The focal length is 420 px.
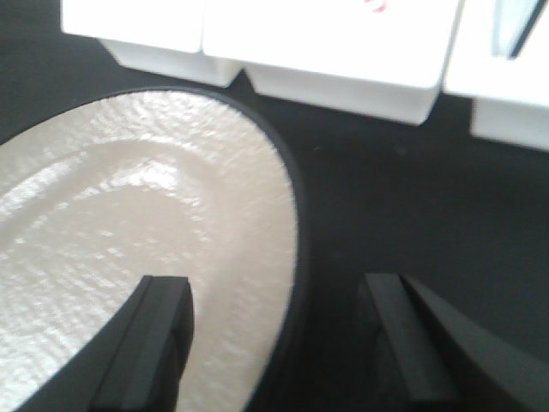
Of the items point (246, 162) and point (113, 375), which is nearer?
point (113, 375)

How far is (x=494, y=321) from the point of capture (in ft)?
0.660

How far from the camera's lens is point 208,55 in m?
0.294

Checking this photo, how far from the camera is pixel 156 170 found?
0.232 m

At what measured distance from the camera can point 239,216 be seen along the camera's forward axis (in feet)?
0.635

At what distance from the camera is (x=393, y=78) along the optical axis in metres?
0.231

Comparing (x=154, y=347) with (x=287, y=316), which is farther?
(x=287, y=316)

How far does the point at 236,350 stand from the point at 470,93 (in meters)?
0.164

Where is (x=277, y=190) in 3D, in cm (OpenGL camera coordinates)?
(0.1, 0.1, -18.3)

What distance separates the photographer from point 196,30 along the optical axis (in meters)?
0.295

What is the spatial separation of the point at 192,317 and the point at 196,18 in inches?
9.50

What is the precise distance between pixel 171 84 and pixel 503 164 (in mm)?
266

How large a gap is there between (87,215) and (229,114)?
95mm

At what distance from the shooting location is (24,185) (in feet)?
0.789

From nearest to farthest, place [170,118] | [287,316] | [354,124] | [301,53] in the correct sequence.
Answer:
[287,316]
[170,118]
[301,53]
[354,124]

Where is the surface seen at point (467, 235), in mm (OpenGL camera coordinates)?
(103, -22, -229)

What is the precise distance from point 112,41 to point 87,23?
0.077 feet

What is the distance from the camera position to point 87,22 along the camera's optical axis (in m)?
0.354

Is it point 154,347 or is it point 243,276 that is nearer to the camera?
point 154,347

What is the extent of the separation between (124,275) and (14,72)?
371 millimetres

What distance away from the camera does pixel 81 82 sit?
1.369ft

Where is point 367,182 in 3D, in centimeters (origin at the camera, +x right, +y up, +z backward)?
(5.8, 0.7, -26.5)

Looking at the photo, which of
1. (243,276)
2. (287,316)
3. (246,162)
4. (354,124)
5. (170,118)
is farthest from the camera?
(354,124)
